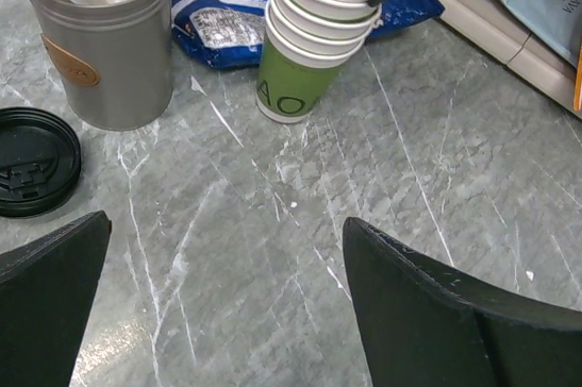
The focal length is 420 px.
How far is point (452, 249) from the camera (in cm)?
40.6
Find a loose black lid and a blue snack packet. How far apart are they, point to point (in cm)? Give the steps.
Loose black lid: pixel (17, 162), depth ≈ 34.3 cm
Blue snack packet: pixel (220, 10), depth ≈ 42.1 cm
Offset in the image plane ≈ 22.8 cm
Depth offset = 42.1 - 34.3 = 7.8 cm
Total distance = √(offset in the image plane² + depth offset²) = √(22.8² + 7.8²) = 24.1 cm
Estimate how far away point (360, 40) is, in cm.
32.4
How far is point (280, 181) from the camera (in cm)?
40.8
